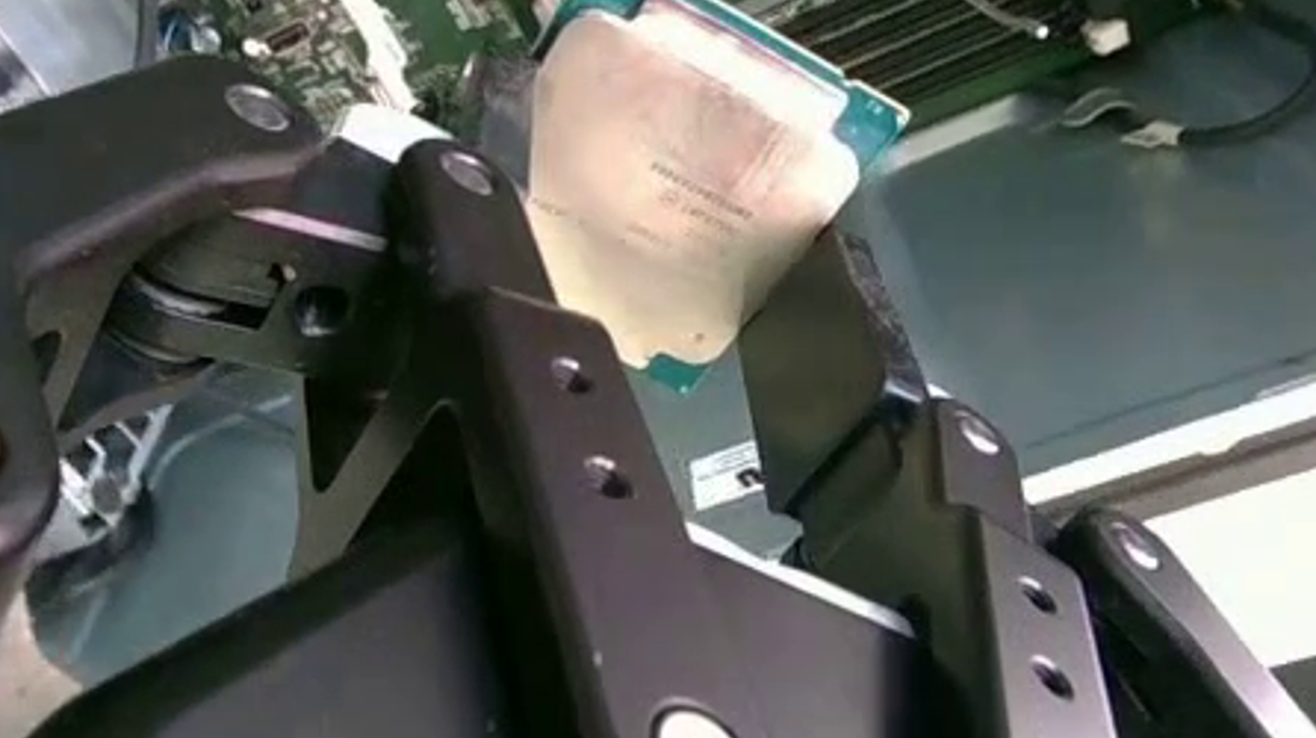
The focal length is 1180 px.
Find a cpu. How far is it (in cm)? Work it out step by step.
Location: (683, 184)
Edges: (533, 97), (797, 252)
Apparent size = √((797 - 533)² + (252 - 97)²) = 306 px
Real size ≈ 4.0 cm
Distance = focal length × real size / apparent size = 1180 × 4.0 / 306 = 15.4 cm
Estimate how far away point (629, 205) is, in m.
0.147
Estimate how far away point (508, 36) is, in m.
0.323
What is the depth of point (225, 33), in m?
0.324
